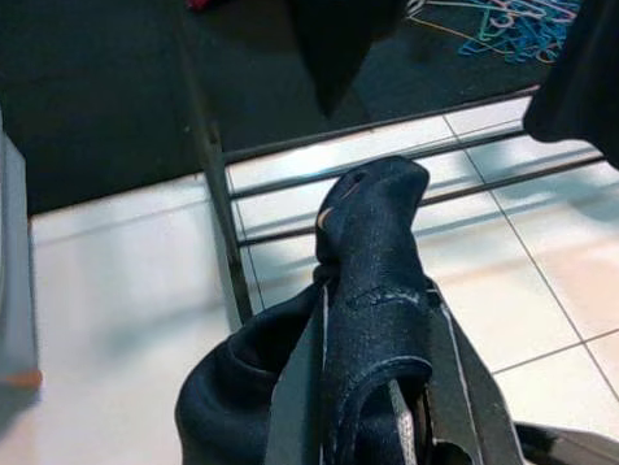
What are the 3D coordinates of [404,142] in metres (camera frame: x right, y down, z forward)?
(0.221, -0.211, 1.210)

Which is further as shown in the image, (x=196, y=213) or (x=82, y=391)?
(x=196, y=213)

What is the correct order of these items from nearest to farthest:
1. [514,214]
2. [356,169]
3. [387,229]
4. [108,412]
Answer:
1. [387,229]
2. [356,169]
3. [108,412]
4. [514,214]

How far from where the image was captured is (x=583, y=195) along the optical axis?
1.103 m

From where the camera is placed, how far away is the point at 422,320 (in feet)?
0.245

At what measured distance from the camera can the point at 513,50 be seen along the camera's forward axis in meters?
1.292

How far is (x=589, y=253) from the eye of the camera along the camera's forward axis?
3.365 feet

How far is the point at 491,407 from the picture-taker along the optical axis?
0.071m

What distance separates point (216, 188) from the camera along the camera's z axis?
2.510 ft

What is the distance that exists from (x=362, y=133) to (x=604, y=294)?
2.030ft

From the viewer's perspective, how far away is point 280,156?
1.220 metres

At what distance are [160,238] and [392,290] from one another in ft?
3.511

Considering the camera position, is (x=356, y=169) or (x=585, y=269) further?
(x=585, y=269)

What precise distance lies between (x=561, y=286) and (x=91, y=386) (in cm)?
87.9

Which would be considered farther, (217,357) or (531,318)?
(531,318)

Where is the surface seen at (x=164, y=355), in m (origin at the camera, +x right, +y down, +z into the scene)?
(-0.257, 0.217, 0.962)

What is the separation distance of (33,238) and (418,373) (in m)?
1.201

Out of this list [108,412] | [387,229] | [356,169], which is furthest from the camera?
[108,412]

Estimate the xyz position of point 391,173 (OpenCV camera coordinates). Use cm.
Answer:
(1.8, -1.3, 11.6)

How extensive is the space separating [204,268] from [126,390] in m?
0.258

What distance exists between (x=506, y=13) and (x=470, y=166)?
50.2 centimetres

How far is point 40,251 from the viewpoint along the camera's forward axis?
110.2 centimetres

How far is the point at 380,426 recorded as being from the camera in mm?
67
